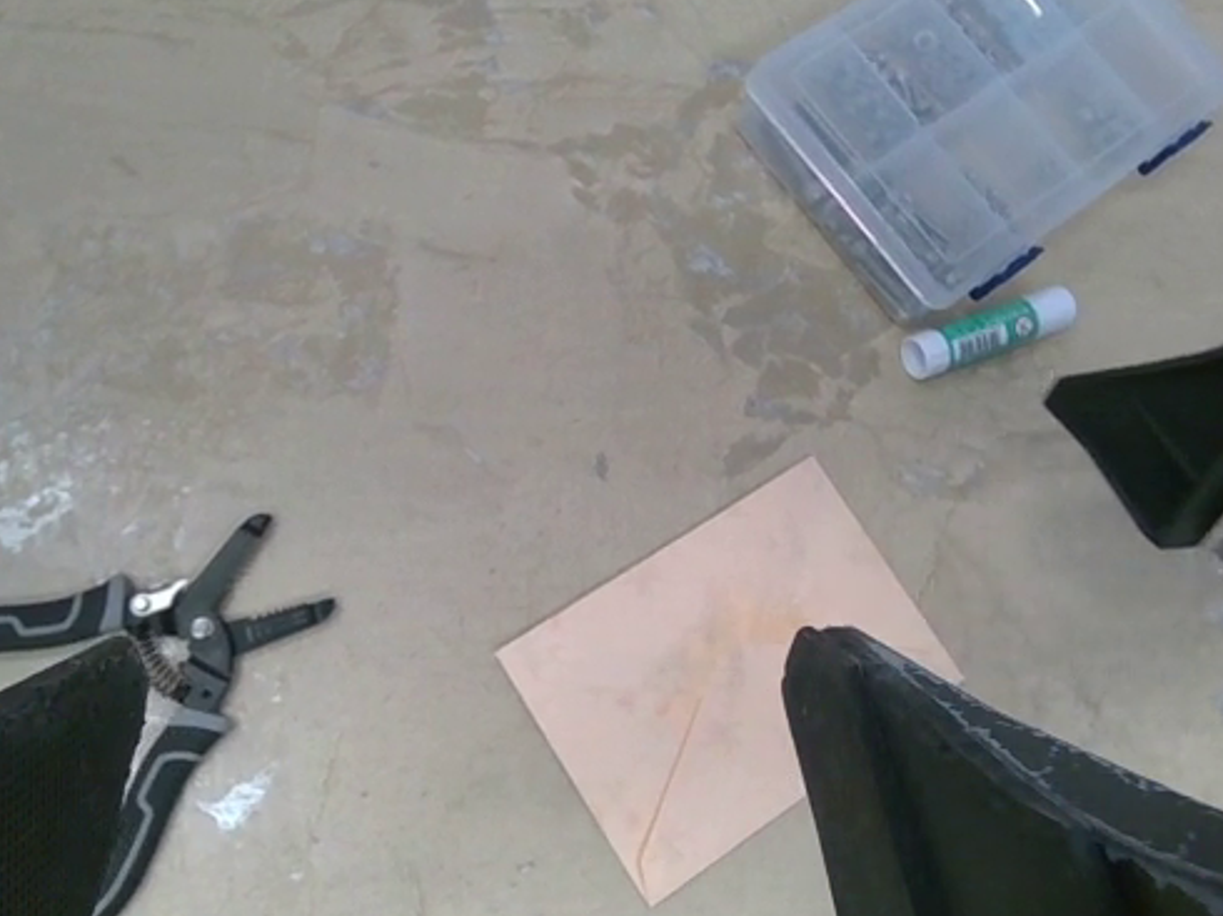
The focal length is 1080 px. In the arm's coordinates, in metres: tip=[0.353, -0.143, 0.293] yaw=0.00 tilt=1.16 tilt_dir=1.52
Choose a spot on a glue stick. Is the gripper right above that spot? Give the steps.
Glue stick: at (992, 333)
Spot straight below the gripper: (424, 757)
Offset right in the image ~ 0.242 m
Offset up in the image ~ 0.182 m
Image right, in the arm's axes = (cos(yaw), sin(yaw)) = (cos(0.00), sin(0.00)) = (1.000, 0.000)
Image up, in the arm's axes = (-sin(yaw), cos(yaw)) = (0.000, 1.000)
Move = offset right * image right + offset up * image up = 0.242 * (1.000, 0.000) + 0.182 * (0.000, 1.000) = (0.242, 0.182) m
New position = tip + move = (0.353, -0.143) + (0.242, 0.182) = (0.595, 0.039) m
Length of the move = sqrt(0.242**2 + 0.182**2) = 0.303 m
Lined up (within 0.02 m)? 0.303 >= 0.02, so no
